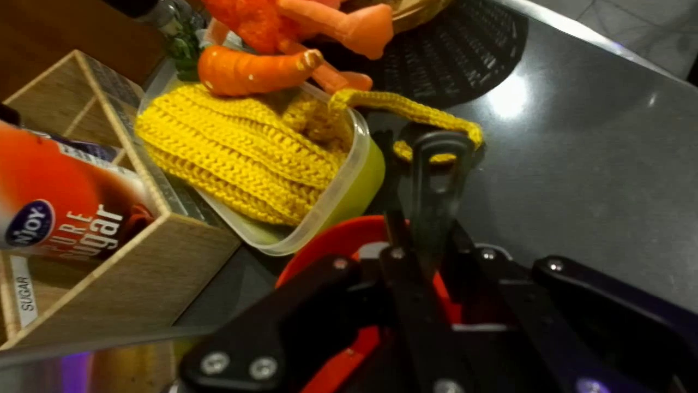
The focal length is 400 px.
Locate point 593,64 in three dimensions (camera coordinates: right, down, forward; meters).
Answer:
(0.162, -0.088, 0.267)

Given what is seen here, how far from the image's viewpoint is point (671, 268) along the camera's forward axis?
0.21 meters

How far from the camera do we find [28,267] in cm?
32.5

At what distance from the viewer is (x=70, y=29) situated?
1.427ft

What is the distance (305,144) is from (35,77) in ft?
1.22

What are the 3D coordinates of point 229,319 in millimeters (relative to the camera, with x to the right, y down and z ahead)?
(-102, 104, 340)

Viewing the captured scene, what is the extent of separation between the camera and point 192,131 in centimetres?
30.5

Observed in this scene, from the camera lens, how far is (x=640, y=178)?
234 mm

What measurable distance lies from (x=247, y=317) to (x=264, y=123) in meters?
0.21

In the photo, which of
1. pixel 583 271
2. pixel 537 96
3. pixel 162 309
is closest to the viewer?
pixel 583 271

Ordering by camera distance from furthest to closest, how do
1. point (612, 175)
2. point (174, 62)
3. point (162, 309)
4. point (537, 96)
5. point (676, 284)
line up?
point (174, 62) > point (162, 309) > point (537, 96) > point (612, 175) > point (676, 284)

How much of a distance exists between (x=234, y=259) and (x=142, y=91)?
28.3 cm

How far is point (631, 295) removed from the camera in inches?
4.15

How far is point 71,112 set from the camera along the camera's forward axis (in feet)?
1.52

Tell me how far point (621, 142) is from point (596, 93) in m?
0.04

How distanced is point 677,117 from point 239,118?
284 mm

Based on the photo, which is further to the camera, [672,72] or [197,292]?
[197,292]

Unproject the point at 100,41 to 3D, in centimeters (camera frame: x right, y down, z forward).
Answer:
(-28.7, -17.8, 46.0)

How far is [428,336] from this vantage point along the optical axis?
0.273 ft

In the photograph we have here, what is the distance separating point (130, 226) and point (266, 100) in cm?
13.5

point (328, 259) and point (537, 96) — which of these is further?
point (537, 96)

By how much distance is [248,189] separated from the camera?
285mm

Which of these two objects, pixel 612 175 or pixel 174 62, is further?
pixel 174 62
